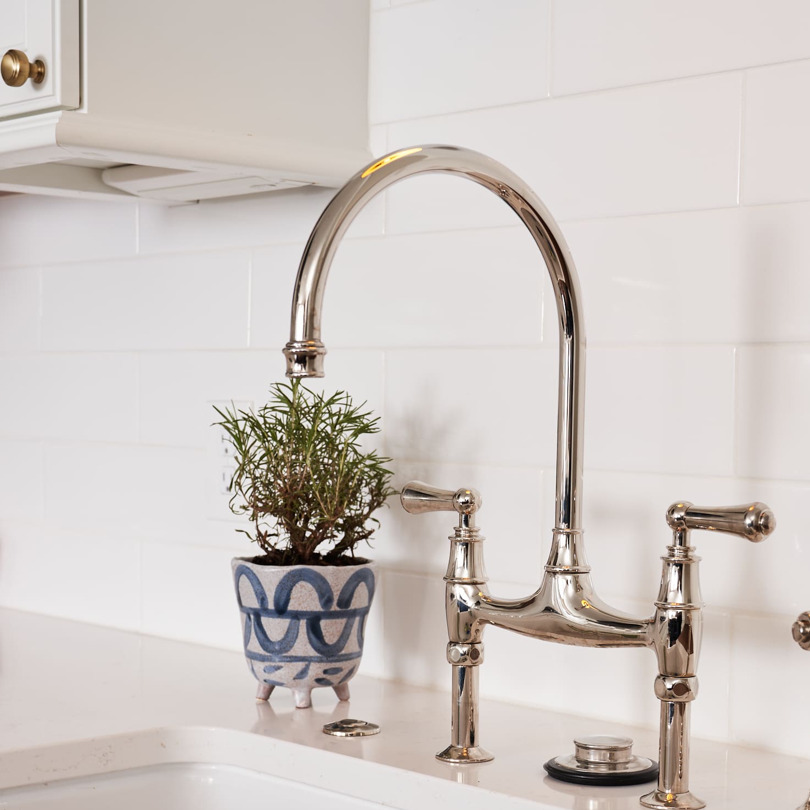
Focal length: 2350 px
Query: What's the camera's distance to the spot at pixel column 800, row 549?
Result: approximately 1.62 meters
Query: Calculate the distance from the polished nickel bridge faucet located at column 566, row 557 to the blue and white planter pot located at column 302, row 625.
Result: approximately 0.26 meters
Query: What's the straight distance from the spot at pixel column 332, row 495 over to the spot at pixel column 800, row 549?
Result: approximately 0.37 meters
Query: For the spot at pixel column 332, row 495 and the spot at pixel column 53, row 350, whose distance to the camera is larger?
Result: the spot at pixel column 53, row 350
Query: Depth to the polished nickel bridge faucet, please.
Result: approximately 1.57 meters
